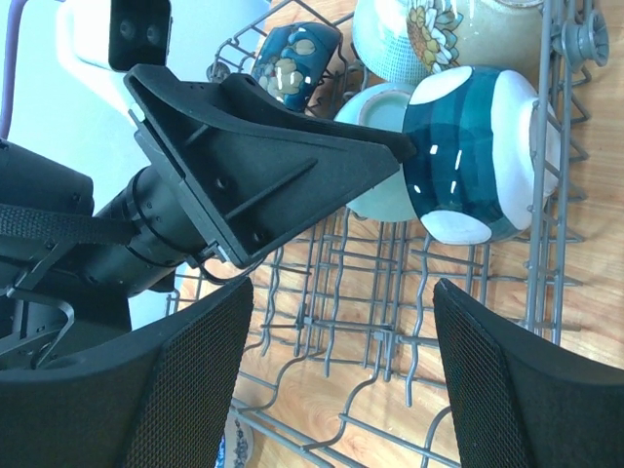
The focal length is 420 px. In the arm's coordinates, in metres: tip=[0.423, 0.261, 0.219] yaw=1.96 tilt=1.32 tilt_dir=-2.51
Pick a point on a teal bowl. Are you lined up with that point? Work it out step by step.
Teal bowl: at (467, 165)
Where the gripper would land if lowered straight down: (552, 334)
Gap right in the image ≈ 0.010 m (measured parallel to the ground, though from here the point appears left of the landing spot)
Gap up in the image ≈ 0.079 m
Image right, in the arm's axes = (cos(yaw), sin(yaw)) = (cos(1.96), sin(1.96)) = (-0.379, 0.925)
Image up, in the arm's axes = (-sin(yaw), cos(yaw)) = (-0.925, -0.379)
Move = gap right × image right + gap up × image up = 0.010 × (-0.379, 0.925) + 0.079 × (-0.925, -0.379) = (-0.077, -0.021) m
Target = tip + move = (0.423, 0.261) + (-0.077, -0.021) = (0.346, 0.240) m
Distance to move = √((-0.077)² + (-0.021)²) = 0.080 m
Lined up (within 0.02 m)? 0.080 ≥ 0.02, so no
